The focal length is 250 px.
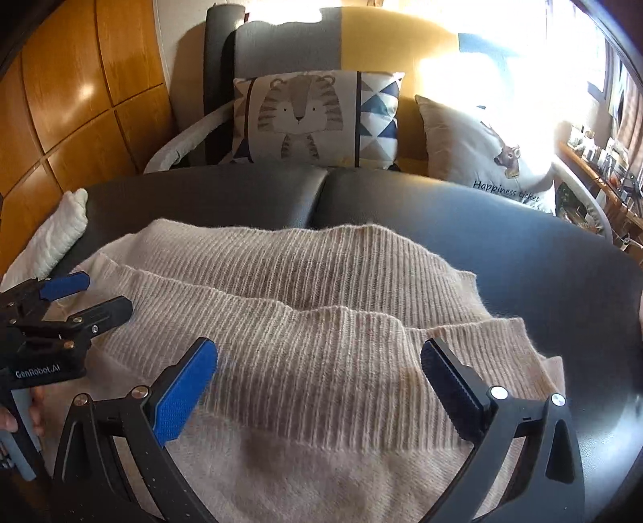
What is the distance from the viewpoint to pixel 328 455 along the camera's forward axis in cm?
8.7

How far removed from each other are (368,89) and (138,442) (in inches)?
29.55

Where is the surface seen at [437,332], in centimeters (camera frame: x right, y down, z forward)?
(7.1, 3.7, 13.4)

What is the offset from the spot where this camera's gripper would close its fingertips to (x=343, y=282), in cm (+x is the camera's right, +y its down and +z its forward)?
(1.4, -2.9, 1.7)

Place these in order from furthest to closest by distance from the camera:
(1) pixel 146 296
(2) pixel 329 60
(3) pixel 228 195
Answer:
1. (2) pixel 329 60
2. (3) pixel 228 195
3. (1) pixel 146 296

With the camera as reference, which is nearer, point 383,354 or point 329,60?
point 383,354

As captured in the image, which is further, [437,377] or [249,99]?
[249,99]

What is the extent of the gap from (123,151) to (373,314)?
48.14 inches

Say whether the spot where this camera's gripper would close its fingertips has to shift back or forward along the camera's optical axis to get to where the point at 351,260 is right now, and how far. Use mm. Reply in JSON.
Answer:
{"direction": "forward", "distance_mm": 24}

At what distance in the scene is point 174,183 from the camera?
12.94 inches

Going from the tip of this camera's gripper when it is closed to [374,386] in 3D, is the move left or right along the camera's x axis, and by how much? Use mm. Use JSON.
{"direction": "right", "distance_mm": 25}

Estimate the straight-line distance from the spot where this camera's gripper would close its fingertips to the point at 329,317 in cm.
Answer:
1.3

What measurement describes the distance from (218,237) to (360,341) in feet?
0.438

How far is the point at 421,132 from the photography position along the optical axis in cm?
62.0

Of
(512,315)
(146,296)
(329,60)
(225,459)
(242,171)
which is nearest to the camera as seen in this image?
(225,459)

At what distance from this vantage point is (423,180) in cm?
29.5

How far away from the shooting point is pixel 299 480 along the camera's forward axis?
3.19 inches

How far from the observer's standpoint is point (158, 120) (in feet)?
2.960

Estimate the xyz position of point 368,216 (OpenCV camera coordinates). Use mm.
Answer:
(52, -55, 249)

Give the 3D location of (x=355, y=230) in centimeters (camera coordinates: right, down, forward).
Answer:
(2.6, -2.7, 16.8)

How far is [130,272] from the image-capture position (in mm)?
162

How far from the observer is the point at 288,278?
0.151 m

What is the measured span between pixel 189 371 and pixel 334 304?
85 millimetres

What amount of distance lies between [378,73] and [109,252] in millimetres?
751

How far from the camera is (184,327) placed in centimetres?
12.9

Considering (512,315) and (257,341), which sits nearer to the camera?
(257,341)

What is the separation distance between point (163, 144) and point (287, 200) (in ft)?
3.995
